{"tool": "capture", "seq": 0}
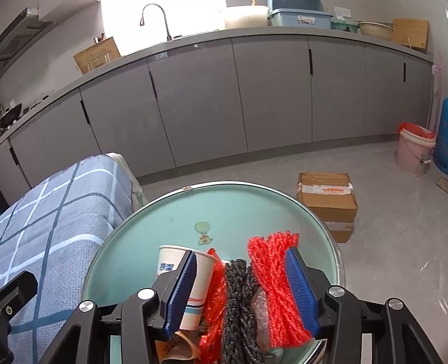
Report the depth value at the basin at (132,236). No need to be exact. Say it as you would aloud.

twenty-one centimetres

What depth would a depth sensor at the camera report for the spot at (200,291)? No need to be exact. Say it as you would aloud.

nineteen centimetres

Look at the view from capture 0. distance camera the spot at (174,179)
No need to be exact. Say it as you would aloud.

one hundred twenty-five centimetres

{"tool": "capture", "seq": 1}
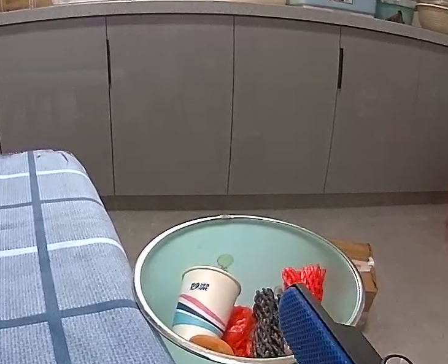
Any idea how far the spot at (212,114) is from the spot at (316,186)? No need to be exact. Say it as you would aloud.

fifty-two centimetres

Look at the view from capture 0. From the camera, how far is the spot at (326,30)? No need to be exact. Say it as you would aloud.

eighty-three centimetres

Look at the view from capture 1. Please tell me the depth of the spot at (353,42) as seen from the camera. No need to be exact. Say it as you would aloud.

one hundred twenty-nine centimetres

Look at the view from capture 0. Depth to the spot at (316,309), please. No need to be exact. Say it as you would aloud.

six centimetres

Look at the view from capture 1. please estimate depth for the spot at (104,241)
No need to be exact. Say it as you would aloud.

thirty-seven centimetres

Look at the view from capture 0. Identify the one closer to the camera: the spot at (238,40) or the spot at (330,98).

the spot at (238,40)

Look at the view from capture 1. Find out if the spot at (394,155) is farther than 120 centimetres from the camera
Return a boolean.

true

